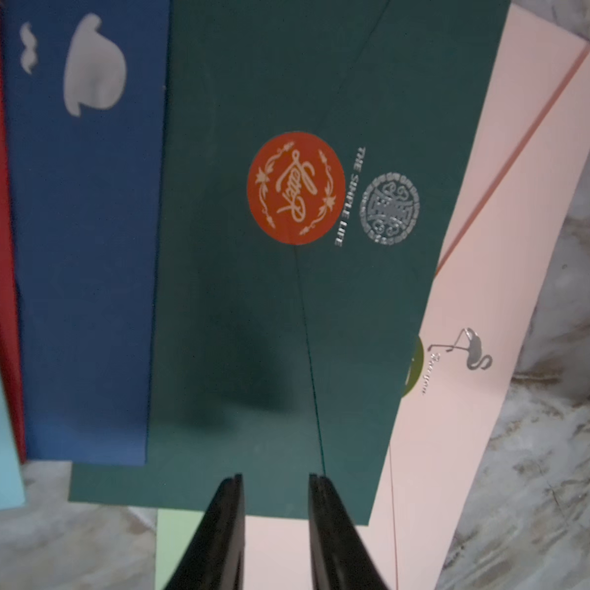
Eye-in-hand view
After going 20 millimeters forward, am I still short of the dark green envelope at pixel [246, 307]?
Yes.
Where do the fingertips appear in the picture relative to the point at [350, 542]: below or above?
The fingertips appear above the point at [350, 542] in the picture.
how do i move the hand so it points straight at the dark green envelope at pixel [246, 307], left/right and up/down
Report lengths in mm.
Jog 11 millimeters to the left and 38 millimeters up.
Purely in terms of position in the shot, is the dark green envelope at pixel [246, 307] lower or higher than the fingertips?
The dark green envelope at pixel [246, 307] is higher in the shot.
